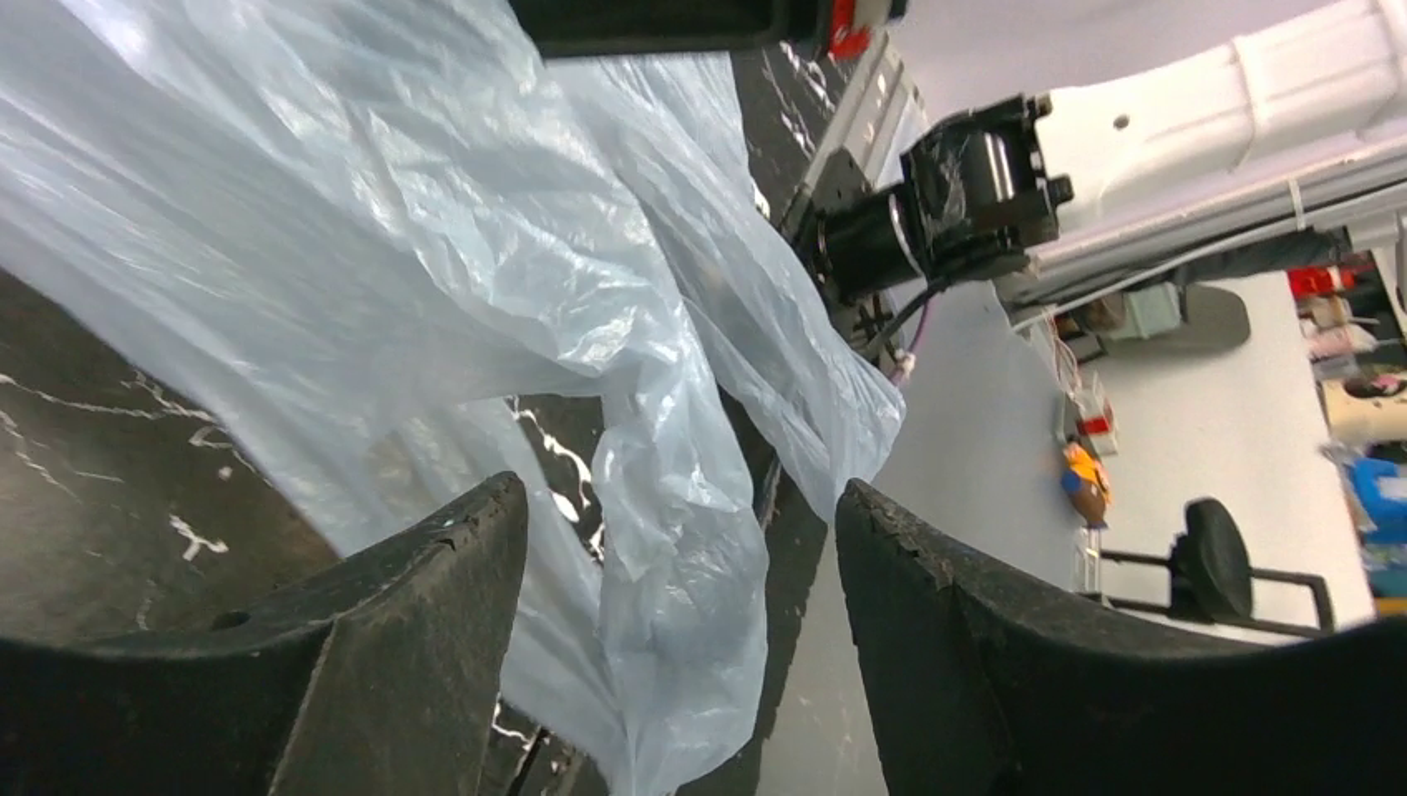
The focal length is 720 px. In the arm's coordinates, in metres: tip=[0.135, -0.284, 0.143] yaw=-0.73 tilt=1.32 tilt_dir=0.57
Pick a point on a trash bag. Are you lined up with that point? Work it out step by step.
Trash bag: at (256, 264)
Spot straight below the gripper: (387, 547)
Gap right in the picture ≈ -0.062 m
Gap up in the picture ≈ 0.066 m
Picture right, in the arm's axes = (cos(yaw), sin(yaw)) = (cos(-0.73), sin(-0.73)) = (0.745, -0.667)
Picture up, in the arm's axes = (-sin(yaw), cos(yaw)) = (0.667, 0.745)
Move = gap right × picture right + gap up × picture up = -0.062 × (0.745, -0.667) + 0.066 × (0.667, 0.745) = (-0.002, 0.091) m
Goal = tip + move = (0.135, -0.284) + (-0.002, 0.091) = (0.133, -0.193) m
Distance to move = √((-0.002)² + 0.091²) = 0.091 m
Lined up (within 0.02 m)? 0.091 ≥ 0.02, so no
